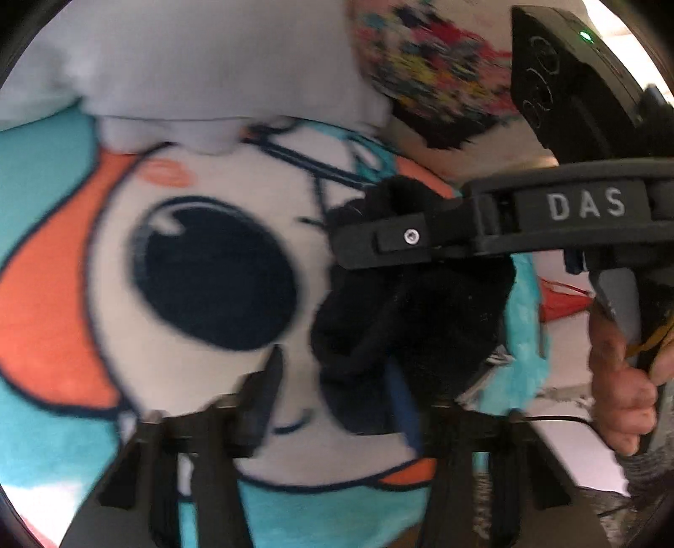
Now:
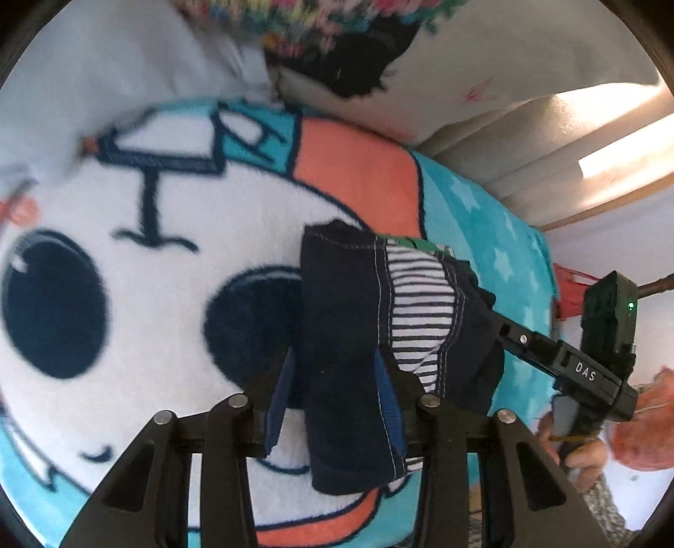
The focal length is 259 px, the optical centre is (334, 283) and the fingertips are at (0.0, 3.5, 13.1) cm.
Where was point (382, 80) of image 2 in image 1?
[461, 144]
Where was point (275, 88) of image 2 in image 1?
[380, 128]
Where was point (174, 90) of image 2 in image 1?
[328, 111]
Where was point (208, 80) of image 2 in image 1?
[349, 111]
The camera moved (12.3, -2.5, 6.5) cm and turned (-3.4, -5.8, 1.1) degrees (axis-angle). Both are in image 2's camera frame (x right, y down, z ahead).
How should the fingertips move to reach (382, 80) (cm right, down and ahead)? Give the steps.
Same point in image 1: (461, 144)
Lens distortion: too large to triangulate
Estimated depth ≈ 13.2 cm
Right of the camera ≈ 3.2 cm
Down from the camera ≈ -13.6 cm
From the fingertips = (right, down, depth) - fingertips = (3.2, -13.6, 13.2) - (0.0, 3.5, 13.1) = (3.2, -17.1, 0.1) cm
Between the fingers? no
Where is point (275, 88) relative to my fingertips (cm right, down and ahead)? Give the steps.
Same point in image 1: (380, 128)
Lens distortion: too large to triangulate
Estimated depth ≈ 16.7 cm
Right of the camera ≈ -5.0 cm
Down from the camera ≈ -16.3 cm
From the fingertips = (right, down, depth) - fingertips = (-5.0, -16.3, 16.7) - (0.0, 3.5, 13.1) = (-5.0, -19.8, 3.6) cm
Between the fingers? no
